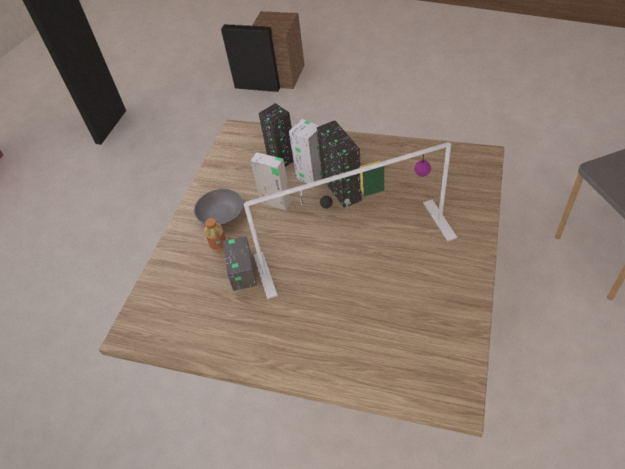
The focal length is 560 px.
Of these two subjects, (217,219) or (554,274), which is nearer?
(217,219)

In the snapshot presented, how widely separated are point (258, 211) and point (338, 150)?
13.46 inches

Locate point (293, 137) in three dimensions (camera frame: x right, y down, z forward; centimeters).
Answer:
(-5.8, -29.2, 168.8)

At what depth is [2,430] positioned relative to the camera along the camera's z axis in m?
2.334

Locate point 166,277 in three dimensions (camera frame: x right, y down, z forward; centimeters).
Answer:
(-42.4, 12.3, 161.8)

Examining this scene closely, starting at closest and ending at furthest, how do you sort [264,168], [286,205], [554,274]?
1. [264,168]
2. [286,205]
3. [554,274]

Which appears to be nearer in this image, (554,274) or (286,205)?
(286,205)

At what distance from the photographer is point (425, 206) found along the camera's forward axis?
1694mm

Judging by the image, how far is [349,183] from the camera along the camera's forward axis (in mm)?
1656

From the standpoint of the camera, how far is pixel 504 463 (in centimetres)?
206.6

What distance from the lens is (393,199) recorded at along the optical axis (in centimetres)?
173.1

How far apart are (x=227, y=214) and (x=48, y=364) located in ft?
4.492

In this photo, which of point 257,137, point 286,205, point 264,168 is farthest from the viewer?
point 257,137

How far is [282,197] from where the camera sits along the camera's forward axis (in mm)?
1700

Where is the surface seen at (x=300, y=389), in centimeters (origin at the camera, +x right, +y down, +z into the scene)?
(-2.9, 37.7, 135.5)

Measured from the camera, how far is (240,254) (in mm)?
1543

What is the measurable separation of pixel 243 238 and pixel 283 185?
0.217 metres

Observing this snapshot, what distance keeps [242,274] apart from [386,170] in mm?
613

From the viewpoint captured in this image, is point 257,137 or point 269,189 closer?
point 269,189

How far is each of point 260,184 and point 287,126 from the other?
217 millimetres

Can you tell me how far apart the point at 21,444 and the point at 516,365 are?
81.33 inches

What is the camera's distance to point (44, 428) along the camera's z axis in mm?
2321

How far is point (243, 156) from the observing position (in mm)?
1927
